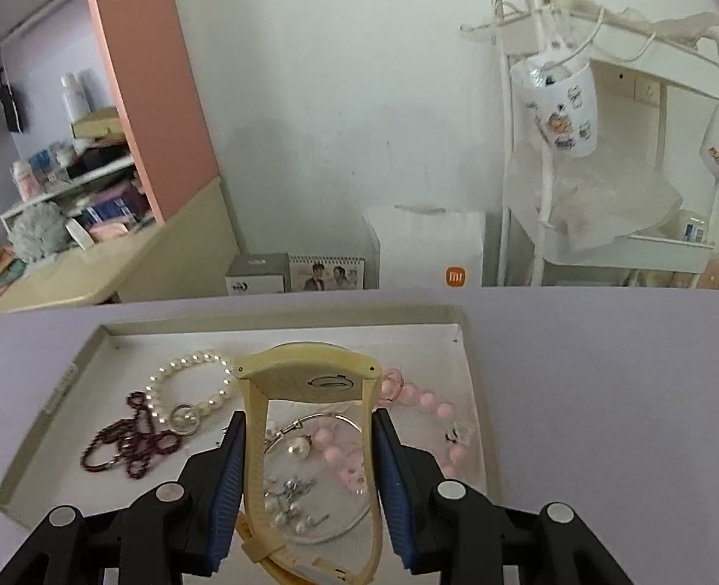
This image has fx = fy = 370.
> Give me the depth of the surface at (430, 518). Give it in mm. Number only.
69
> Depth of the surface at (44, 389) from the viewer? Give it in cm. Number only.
24.4
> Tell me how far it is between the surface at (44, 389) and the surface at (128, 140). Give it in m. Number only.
0.393
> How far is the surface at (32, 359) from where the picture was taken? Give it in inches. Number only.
11.0
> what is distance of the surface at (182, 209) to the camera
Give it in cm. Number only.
59.4
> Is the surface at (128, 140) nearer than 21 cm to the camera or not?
no
